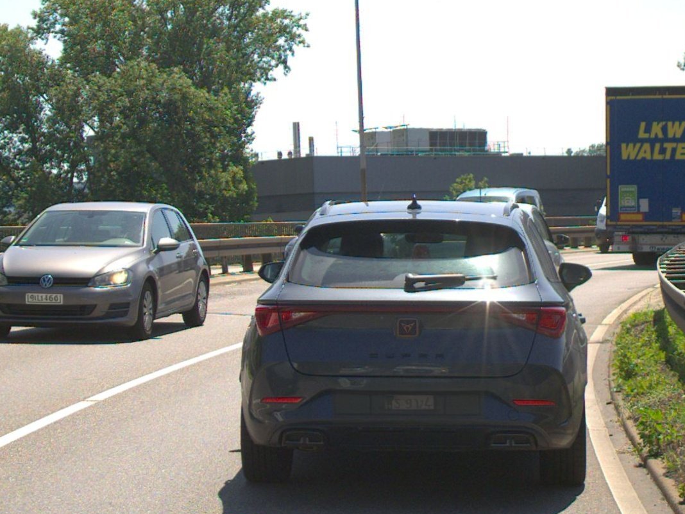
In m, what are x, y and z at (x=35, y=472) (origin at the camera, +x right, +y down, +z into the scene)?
(-1.65, 1.15, 11.83)

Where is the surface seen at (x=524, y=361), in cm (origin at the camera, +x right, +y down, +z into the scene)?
(82, 47, 990)

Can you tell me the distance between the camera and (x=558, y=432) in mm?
10046

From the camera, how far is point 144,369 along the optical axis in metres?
18.8

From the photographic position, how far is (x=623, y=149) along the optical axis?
48341 millimetres

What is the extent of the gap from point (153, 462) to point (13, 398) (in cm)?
397

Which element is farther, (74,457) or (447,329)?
(74,457)

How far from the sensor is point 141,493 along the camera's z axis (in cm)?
1099

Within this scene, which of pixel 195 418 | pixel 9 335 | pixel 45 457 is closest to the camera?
pixel 45 457

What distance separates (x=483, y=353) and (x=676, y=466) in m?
2.10

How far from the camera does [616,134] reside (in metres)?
48.7

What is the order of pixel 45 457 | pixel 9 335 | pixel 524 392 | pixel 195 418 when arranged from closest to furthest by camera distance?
pixel 524 392
pixel 45 457
pixel 195 418
pixel 9 335

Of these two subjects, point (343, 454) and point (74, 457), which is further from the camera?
point (74, 457)

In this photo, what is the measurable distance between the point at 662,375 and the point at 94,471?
5.93m

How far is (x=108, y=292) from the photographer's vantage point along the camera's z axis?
74.7ft

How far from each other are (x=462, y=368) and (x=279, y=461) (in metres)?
1.26

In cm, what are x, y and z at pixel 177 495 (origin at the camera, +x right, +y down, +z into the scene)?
(-82, 118, 1094)

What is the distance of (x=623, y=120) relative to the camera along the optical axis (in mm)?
48324

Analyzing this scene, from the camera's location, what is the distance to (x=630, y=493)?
10933mm

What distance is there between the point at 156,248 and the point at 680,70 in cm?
2685

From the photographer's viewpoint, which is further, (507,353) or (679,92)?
(679,92)

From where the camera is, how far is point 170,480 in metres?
11.6

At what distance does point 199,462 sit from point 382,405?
8.27ft
